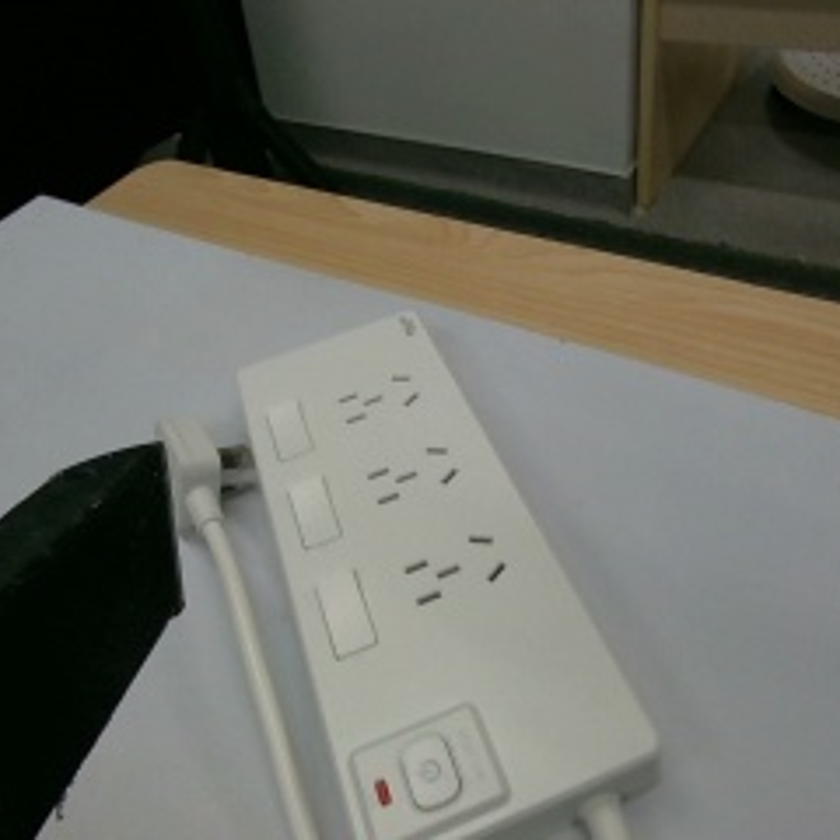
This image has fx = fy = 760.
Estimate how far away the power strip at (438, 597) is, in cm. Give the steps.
Real size ≈ 8.4 cm
Opposite edges: (301, 643), (553, 559)
Apparent size = √((553 - 301)² + (643 - 559)²) = 266 px
Depth = focal length × real size / apparent size = 760 × 8.4 / 266 = 24.0 cm
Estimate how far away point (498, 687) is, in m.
0.219
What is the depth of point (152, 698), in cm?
25.8
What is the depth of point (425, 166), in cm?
169.5
